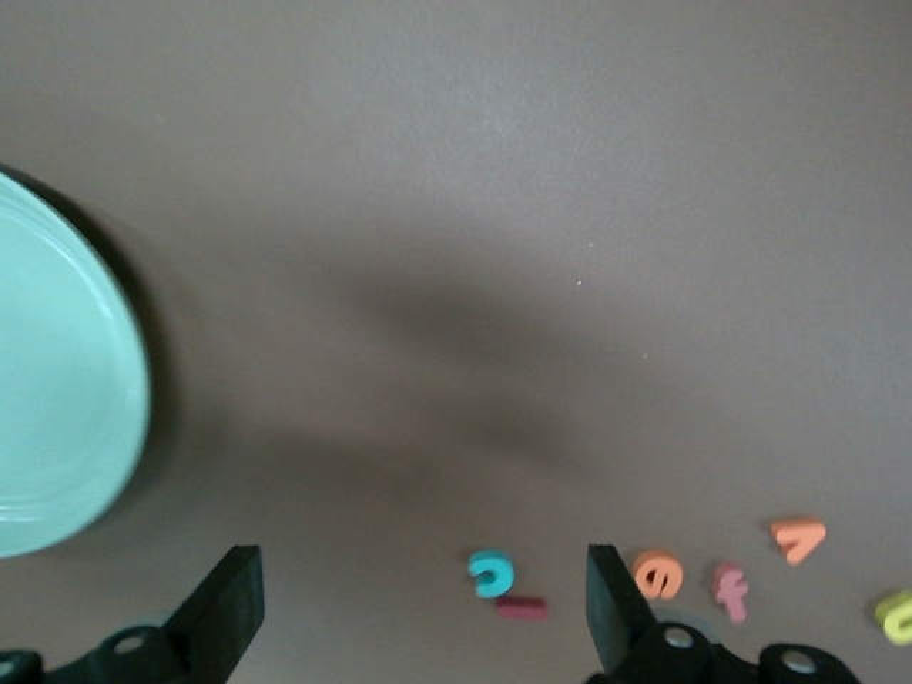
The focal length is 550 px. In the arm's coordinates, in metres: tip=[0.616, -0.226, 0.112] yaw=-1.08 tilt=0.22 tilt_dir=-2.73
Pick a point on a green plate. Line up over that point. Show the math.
Green plate: pixel (74, 364)
Going straight down, the gripper lands at: (443, 404)
Error right in the image: about -0.178 m
Error up in the image: about 0.026 m
Image right, in the arm's axes = (cos(yaw), sin(yaw)) = (cos(-1.08), sin(-1.08)) = (0.471, -0.882)
Image up, in the arm's axes = (-sin(yaw), cos(yaw)) = (0.882, 0.471)
Move = error right * image right + error up * image up = -0.178 * (0.471, -0.882) + 0.026 * (0.882, 0.471) = (-0.061, 0.169) m
Target = tip + move = (0.616, -0.226) + (-0.061, 0.169) = (0.555, -0.057) m
Distance to move = sqrt((-0.061)^2 + 0.169^2) = 0.180 m
Lined up before the move (within 0.02 m)? 0.180 >= 0.02, so no
